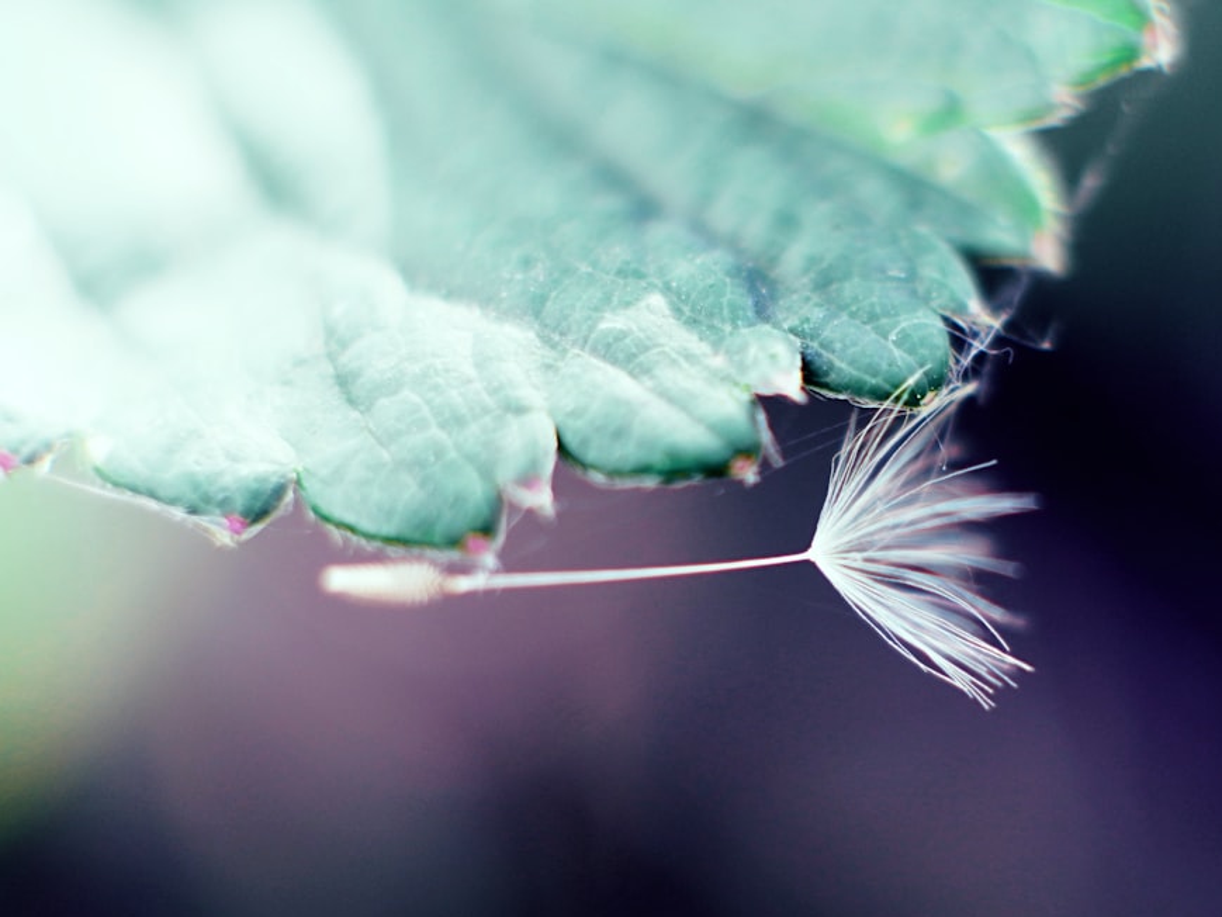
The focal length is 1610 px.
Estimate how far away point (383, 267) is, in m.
0.029
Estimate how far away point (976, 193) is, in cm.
2.9
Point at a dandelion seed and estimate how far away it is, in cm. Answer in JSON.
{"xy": [851, 546], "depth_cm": 3.6}
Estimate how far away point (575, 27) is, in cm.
3.0
